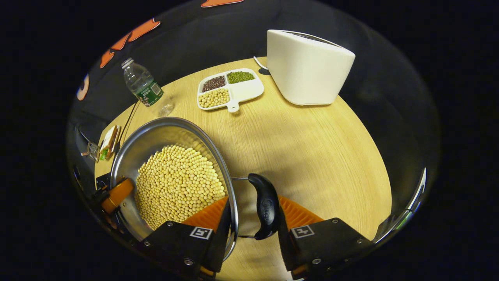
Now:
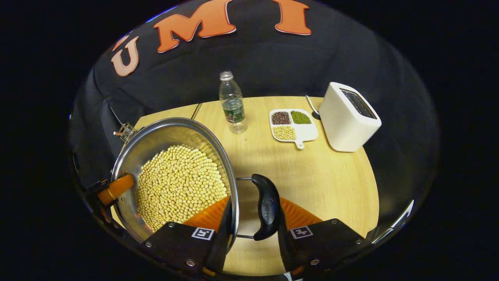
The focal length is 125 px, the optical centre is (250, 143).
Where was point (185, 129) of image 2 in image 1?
moved
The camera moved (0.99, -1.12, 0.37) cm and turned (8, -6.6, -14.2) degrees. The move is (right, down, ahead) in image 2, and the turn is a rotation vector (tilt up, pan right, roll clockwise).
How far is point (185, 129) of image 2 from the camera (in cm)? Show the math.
Match in image 1: it moved, so can't triangulate
Depth ≈ 18.4 cm
